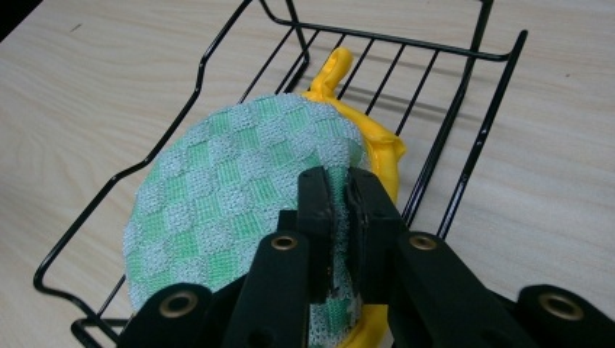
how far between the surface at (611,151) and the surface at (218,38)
20.4cm
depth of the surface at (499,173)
15.7cm
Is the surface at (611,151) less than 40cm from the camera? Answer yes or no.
yes
